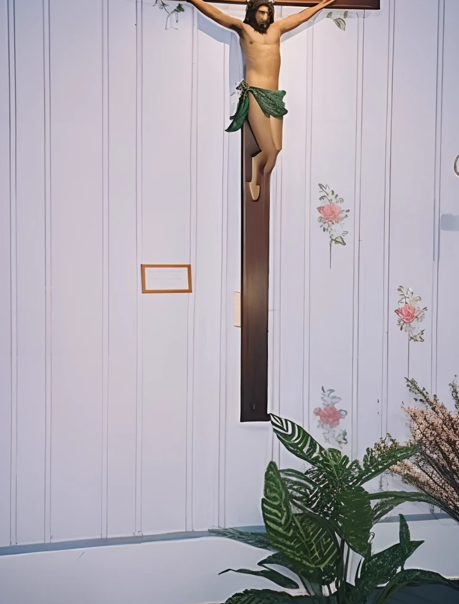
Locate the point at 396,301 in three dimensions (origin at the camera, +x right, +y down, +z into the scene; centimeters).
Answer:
(53, 0, 264)

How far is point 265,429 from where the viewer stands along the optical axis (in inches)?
101

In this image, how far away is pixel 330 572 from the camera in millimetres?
2257

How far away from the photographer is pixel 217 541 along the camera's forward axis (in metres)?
2.51

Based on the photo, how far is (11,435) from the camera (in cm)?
240

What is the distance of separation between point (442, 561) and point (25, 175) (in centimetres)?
174

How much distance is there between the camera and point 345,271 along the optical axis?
2614 millimetres

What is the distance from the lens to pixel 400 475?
2571mm

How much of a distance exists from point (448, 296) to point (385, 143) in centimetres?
52

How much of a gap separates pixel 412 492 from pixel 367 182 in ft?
3.20

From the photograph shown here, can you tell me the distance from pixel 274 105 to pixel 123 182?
0.49 meters

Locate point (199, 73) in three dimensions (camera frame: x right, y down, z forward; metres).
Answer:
(-0.09, -0.67, 2.54)

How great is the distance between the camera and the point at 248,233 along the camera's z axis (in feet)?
8.26

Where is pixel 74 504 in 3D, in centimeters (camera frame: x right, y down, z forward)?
(-45, 59, 244)

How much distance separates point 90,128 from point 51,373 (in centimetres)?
71

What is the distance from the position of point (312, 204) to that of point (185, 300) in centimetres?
49

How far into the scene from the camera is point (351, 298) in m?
2.62

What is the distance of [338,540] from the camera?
2.46 metres
